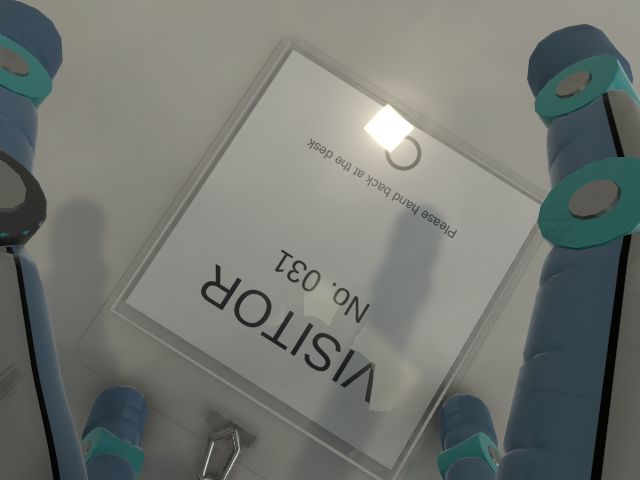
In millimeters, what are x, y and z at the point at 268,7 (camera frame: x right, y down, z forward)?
(-17, -78, 170)

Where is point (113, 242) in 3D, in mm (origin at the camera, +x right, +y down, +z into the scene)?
(-66, 1, 161)

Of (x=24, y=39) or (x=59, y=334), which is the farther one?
(x=59, y=334)

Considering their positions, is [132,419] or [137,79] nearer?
[132,419]

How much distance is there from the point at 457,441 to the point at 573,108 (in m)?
0.098

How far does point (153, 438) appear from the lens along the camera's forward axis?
157mm

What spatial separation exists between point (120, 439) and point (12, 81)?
96 mm

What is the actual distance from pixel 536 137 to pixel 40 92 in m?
0.149

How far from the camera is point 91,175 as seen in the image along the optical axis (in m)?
0.163

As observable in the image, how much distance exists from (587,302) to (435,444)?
12.2 centimetres

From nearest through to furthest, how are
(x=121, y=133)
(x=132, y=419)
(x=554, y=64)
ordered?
(x=554, y=64) → (x=132, y=419) → (x=121, y=133)

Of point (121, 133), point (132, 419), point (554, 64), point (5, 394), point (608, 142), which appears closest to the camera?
point (5, 394)

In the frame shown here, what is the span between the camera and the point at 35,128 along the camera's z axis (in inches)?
2.97

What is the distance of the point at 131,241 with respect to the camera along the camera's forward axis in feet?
0.530

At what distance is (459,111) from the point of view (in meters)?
0.171

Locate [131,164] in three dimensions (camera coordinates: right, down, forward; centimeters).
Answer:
(-6.1, -2.4, 16.4)

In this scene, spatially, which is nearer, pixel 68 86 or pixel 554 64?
pixel 554 64

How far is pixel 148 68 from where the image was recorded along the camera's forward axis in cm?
16.7

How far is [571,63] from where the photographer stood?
8.6cm

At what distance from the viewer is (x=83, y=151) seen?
163 millimetres

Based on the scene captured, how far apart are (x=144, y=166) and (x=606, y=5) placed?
0.548 ft

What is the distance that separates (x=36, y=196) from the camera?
0.064 metres

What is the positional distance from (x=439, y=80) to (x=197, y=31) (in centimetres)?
8.2
